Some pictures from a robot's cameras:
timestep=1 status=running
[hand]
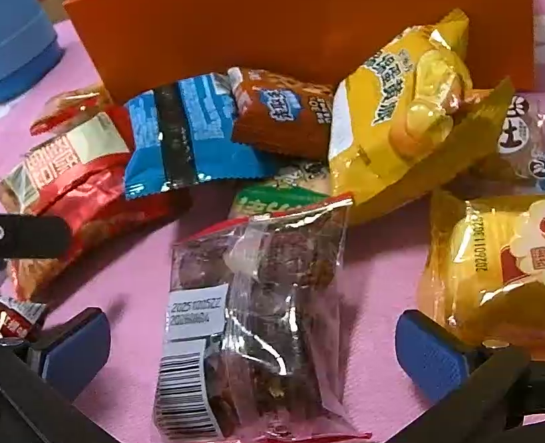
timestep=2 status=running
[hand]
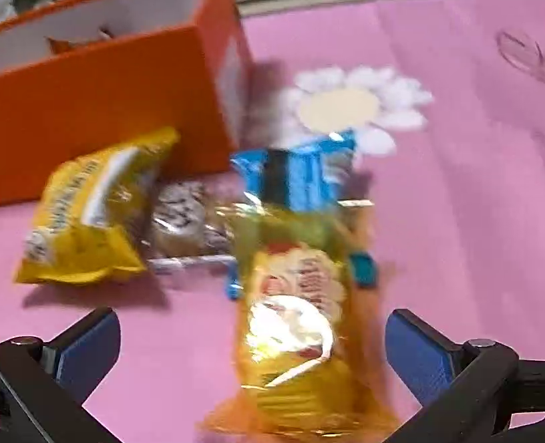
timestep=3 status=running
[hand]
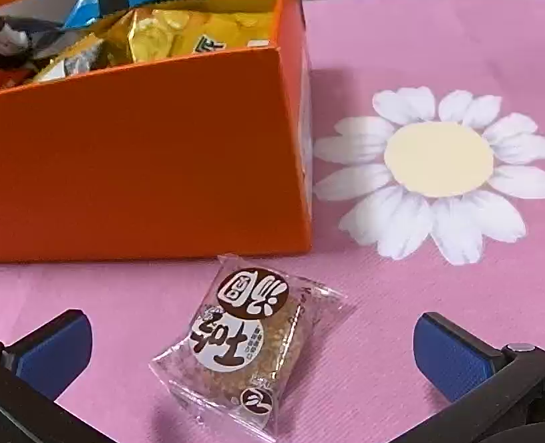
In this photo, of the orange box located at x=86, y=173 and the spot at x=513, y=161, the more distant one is the spot at x=513, y=161.
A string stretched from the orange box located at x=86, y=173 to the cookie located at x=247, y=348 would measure 3.7 inches.
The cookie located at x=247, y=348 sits 6.5 inches from the camera.
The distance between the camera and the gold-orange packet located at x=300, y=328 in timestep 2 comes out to 6.8 inches.
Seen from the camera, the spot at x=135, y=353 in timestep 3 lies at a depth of 7.8 inches.
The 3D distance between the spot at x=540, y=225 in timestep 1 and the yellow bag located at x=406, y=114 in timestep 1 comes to 2.7 inches.
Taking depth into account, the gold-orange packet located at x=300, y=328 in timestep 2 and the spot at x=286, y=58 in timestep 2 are 12.7 inches apart.
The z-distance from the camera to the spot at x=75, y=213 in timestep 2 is 9.5 inches.
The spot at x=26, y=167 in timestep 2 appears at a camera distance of 12.5 inches.
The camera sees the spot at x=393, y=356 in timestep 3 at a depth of 7.2 inches.
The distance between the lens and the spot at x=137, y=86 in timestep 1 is 12.9 inches.
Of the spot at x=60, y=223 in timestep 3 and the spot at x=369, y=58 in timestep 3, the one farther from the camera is the spot at x=369, y=58 in timestep 3.
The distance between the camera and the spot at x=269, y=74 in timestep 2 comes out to 16.4 inches.
